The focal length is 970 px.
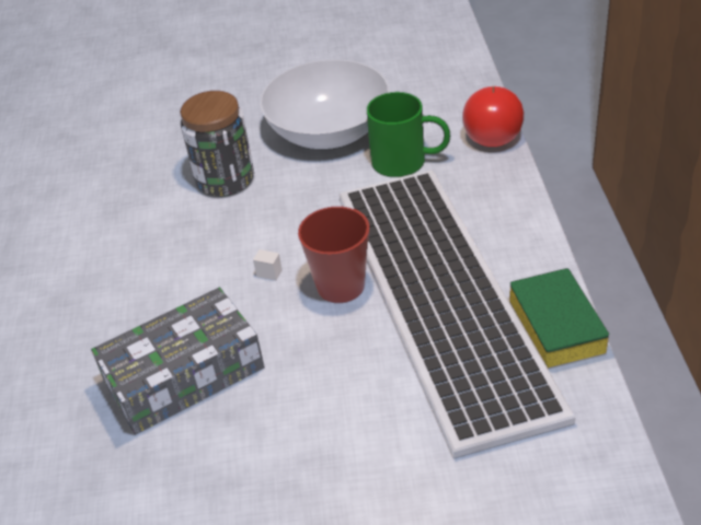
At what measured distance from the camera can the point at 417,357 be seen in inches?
41.89

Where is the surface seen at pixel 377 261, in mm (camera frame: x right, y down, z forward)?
(32, -1, 1178)

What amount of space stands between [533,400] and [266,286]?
360 millimetres

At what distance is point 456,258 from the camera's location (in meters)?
1.166

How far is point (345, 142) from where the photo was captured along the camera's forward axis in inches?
52.61

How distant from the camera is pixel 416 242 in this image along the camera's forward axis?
1193mm

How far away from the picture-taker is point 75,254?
1260 mm

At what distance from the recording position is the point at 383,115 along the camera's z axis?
1.325 m

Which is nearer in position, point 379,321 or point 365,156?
point 379,321

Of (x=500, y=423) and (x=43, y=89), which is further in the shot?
(x=43, y=89)

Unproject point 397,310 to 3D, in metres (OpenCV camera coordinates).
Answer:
(0.053, 0.055, 1.118)

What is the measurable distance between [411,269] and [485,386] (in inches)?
7.69

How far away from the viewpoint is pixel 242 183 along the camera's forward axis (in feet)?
4.303

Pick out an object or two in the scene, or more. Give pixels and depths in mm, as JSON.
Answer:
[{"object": "sponge", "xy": [559, 317], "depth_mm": 1064}, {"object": "box", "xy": [179, 359], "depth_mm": 1034}, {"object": "block", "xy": [267, 265], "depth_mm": 1175}, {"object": "keyboard", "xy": [455, 318], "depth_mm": 1096}]

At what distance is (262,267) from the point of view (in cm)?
118.2

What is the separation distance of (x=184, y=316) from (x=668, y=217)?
3.533 feet

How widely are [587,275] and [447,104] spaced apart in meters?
0.737
